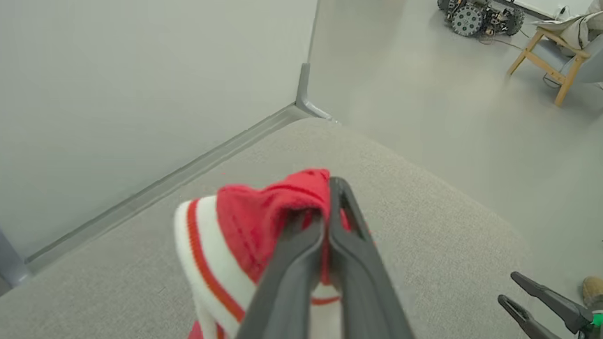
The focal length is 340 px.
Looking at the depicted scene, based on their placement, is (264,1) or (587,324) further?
(264,1)

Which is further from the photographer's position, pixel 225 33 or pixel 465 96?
pixel 465 96

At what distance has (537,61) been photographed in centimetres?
189.2

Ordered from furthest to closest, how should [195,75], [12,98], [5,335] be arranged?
[195,75] → [12,98] → [5,335]

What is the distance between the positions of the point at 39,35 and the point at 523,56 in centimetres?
230.5

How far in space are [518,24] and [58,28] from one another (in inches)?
114.74

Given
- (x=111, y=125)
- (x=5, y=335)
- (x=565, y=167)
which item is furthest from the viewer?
(x=565, y=167)

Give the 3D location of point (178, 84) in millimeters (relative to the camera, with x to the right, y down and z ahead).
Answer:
(-284, -198, 797)

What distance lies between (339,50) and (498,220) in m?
1.536

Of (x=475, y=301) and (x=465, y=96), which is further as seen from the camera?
(x=465, y=96)

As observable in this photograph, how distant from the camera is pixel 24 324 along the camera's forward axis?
0.354 meters

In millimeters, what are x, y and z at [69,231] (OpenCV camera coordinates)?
(-518, 140, 768)

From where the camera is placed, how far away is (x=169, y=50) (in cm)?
72.9

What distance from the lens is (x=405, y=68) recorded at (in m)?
1.880

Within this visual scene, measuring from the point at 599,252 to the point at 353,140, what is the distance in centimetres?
105.3

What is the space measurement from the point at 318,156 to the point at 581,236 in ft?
3.656

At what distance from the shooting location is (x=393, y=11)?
2.512 metres

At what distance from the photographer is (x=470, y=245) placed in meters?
0.552

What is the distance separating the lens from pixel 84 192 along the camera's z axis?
74.5cm

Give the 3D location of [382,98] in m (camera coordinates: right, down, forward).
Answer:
(0.392, -0.346, 1.632)

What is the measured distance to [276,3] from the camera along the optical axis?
0.927m

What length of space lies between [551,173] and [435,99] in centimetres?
61.1

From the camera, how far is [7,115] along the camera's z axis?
0.544 metres
